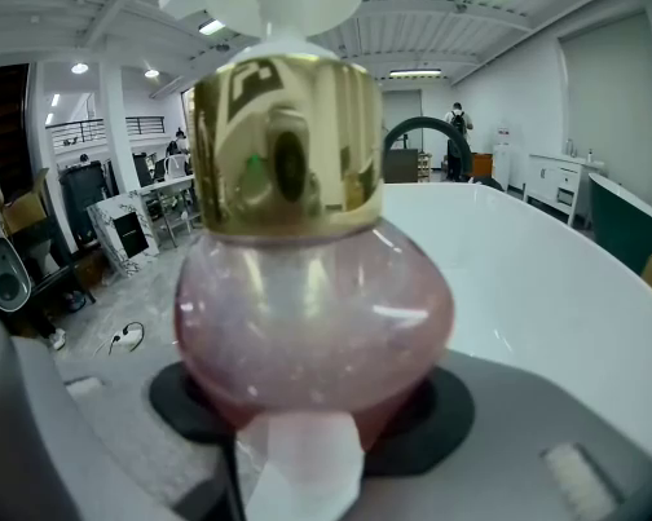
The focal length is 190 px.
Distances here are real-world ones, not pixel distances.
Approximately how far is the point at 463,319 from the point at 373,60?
512.0 cm

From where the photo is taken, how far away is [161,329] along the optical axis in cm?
97.6

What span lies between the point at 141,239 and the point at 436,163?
6733mm

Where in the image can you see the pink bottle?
[309, 307]

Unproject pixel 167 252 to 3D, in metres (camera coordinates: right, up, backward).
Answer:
(-1.904, 0.044, -1.941)

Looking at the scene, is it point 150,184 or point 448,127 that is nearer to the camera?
point 448,127

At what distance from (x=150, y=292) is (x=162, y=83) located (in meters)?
9.37

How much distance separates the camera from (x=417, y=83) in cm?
395.1

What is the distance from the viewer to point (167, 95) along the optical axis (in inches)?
198.50

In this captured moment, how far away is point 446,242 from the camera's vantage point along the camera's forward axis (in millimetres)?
1069

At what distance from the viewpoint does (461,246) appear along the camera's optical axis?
1042 millimetres

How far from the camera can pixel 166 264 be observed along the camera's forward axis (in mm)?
1701

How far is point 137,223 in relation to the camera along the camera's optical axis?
155.5 centimetres

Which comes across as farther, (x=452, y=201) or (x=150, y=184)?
(x=150, y=184)

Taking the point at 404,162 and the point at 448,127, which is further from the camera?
the point at 404,162

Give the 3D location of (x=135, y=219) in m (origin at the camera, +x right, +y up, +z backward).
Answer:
(-2.042, 0.384, -1.517)

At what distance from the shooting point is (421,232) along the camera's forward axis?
107.6cm

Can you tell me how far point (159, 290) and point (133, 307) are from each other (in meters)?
0.26
